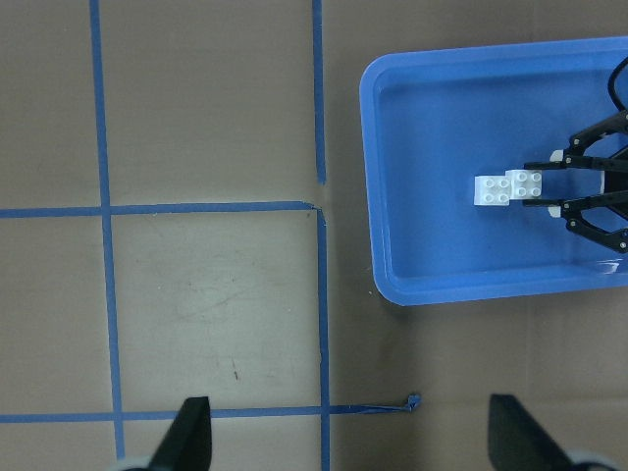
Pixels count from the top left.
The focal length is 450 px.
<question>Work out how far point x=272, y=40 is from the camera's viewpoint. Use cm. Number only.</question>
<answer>49.5</answer>
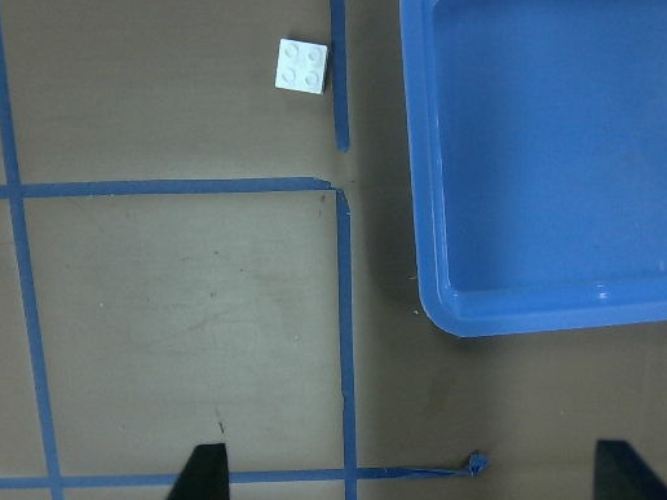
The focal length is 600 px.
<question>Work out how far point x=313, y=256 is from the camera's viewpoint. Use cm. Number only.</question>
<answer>45.5</answer>
